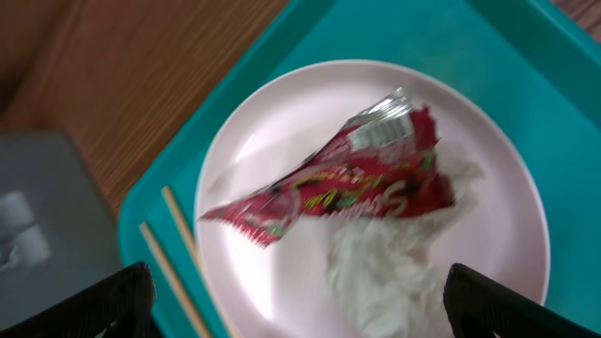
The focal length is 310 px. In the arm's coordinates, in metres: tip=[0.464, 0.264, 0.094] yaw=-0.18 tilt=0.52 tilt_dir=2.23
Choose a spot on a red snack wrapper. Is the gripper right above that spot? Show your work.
Red snack wrapper: pixel (370, 177)
Going straight down, the gripper lands at: (356, 218)
Gap right in the image ≈ 0.011 m
Gap up in the image ≈ 0.025 m
Image right, in the arm's axes = (cos(yaw), sin(yaw)) = (cos(-0.18), sin(-0.18)) = (0.984, -0.179)
Image up, in the arm's axes = (-sin(yaw), cos(yaw)) = (0.179, 0.984)
Move = gap right × image right + gap up × image up = 0.011 × (0.984, -0.179) + 0.025 × (0.179, 0.984) = (0.015, 0.023) m
Target = tip + move = (0.464, 0.264) + (0.015, 0.023) = (0.479, 0.287) m
Length of the move = √(0.015² + 0.023²) = 0.027 m
Lined up (within 0.02 m)? 0.027 ≥ 0.02, so no
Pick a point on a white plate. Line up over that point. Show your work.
White plate: pixel (274, 299)
Going straight down, the gripper lands at: (356, 218)
Gap right in the image ≈ -0.053 m
Gap up in the image ≈ -0.061 m
Image right, in the arm's axes = (cos(yaw), sin(yaw)) = (cos(-0.18), sin(-0.18)) = (0.984, -0.179)
Image up, in the arm's axes = (-sin(yaw), cos(yaw)) = (0.179, 0.984)
Move = gap right × image right + gap up × image up = -0.053 × (0.984, -0.179) + (-0.061) × (0.179, 0.984) = (-0.063, -0.051) m
Target = tip + move = (0.464, 0.264) + (-0.063, -0.051) = (0.401, 0.213) m
Length of the move = √((-0.063)² + (-0.051)²) = 0.081 m
Already lined up (within 0.02 m)? 0.081 ≥ 0.02, so no
